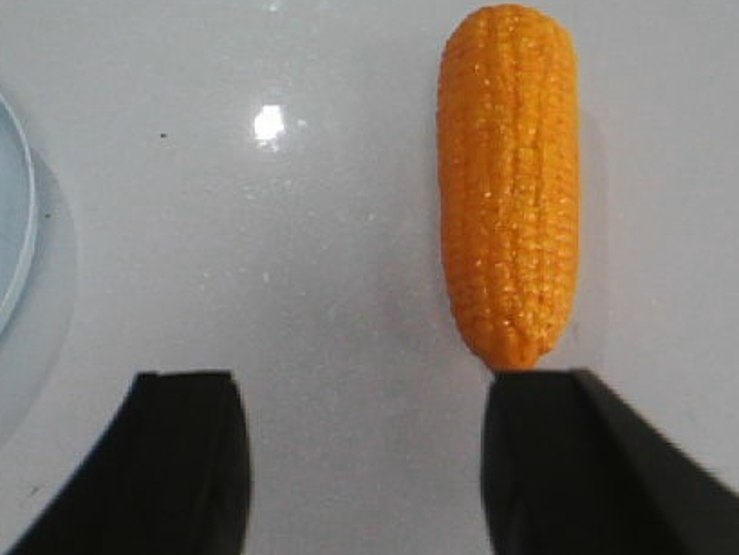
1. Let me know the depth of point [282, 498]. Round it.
~31 cm
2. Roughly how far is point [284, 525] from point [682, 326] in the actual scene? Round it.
~15 cm
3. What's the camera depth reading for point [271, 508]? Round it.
~31 cm
